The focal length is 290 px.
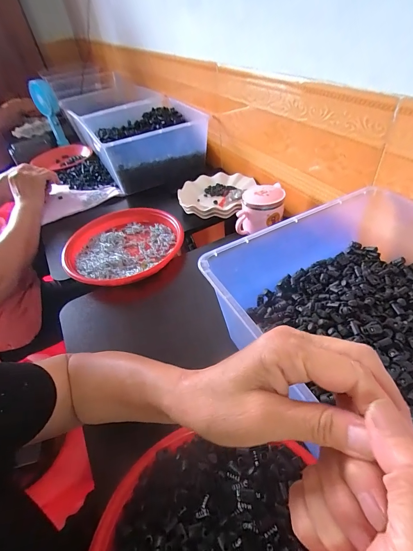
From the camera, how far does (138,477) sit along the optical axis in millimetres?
292

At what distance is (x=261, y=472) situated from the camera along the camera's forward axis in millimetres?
283

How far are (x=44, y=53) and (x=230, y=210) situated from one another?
240.9 cm

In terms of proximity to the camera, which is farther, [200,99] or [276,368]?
[200,99]

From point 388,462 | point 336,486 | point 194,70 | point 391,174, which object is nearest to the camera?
point 388,462

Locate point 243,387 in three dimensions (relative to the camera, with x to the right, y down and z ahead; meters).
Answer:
(0.020, 0.062, 0.158)

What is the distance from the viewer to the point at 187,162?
0.796 m

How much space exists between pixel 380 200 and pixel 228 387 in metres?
0.393

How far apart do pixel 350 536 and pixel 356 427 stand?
0.047 m

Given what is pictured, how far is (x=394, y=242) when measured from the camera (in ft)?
1.386

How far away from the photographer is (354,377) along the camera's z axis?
14.5 centimetres

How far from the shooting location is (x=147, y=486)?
286 mm

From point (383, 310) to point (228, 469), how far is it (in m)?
0.253

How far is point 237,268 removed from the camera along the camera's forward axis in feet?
1.227

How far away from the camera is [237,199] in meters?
0.654

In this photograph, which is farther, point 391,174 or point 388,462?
point 391,174

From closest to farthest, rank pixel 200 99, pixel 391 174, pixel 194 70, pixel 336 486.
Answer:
pixel 336 486 → pixel 391 174 → pixel 194 70 → pixel 200 99

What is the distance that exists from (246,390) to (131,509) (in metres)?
0.221

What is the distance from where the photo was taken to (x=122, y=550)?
0.254 metres

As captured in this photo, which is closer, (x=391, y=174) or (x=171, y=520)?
(x=171, y=520)

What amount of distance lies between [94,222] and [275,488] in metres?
0.597

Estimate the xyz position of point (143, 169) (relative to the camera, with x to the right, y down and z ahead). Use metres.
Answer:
(-0.172, -0.290, 0.782)

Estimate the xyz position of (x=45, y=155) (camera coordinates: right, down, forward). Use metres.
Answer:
(-0.563, -0.420, 1.001)
